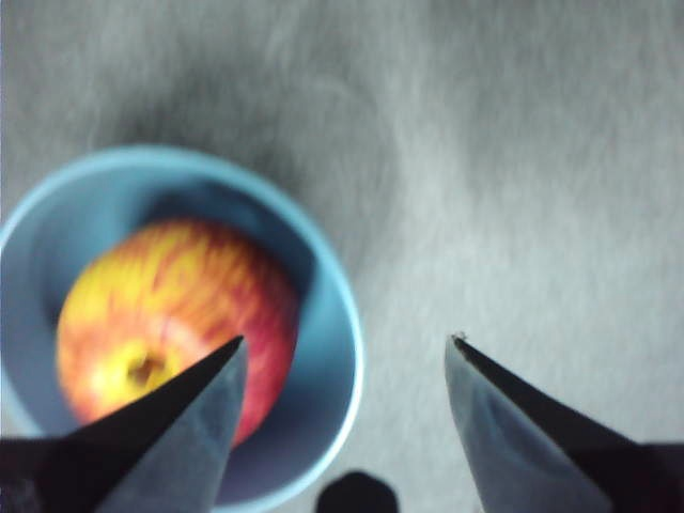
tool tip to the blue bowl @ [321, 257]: 3.9 centimeters
